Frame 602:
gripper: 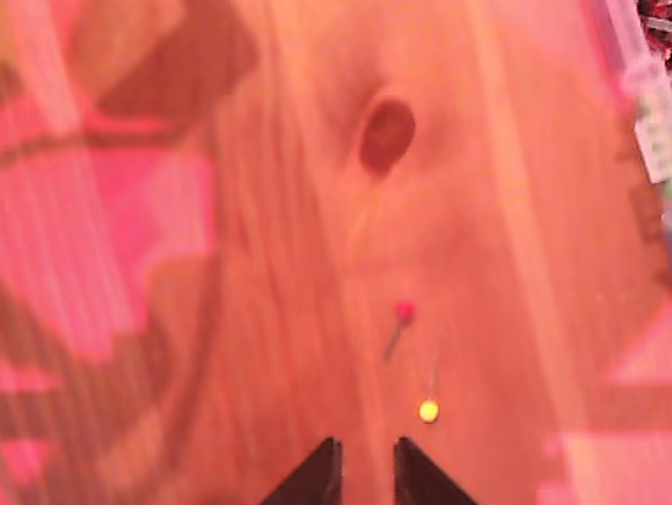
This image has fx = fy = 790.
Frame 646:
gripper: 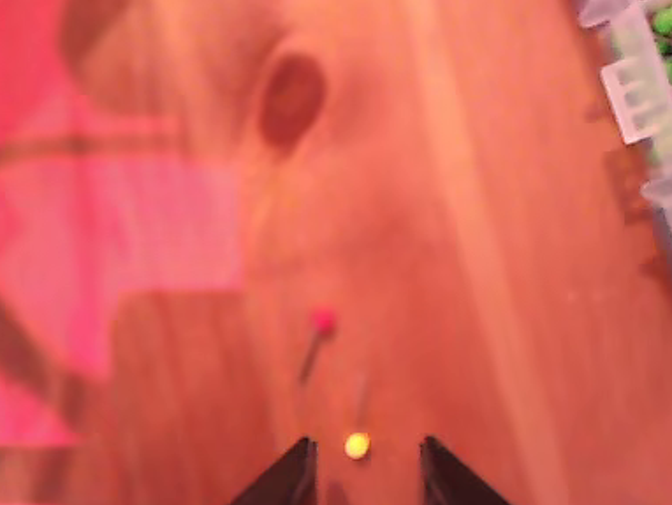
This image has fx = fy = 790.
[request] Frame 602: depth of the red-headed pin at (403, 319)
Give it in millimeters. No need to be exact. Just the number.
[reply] 177
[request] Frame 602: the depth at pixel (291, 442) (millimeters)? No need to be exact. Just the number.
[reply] 177
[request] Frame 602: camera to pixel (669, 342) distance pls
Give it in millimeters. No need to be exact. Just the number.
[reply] 176
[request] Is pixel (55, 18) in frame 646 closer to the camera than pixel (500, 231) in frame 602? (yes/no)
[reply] yes
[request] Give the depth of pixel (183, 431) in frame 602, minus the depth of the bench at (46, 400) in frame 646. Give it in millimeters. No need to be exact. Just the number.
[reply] 33
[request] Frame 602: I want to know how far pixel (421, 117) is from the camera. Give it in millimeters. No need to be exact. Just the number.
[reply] 177
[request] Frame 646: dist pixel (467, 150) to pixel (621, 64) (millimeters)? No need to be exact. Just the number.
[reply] 29
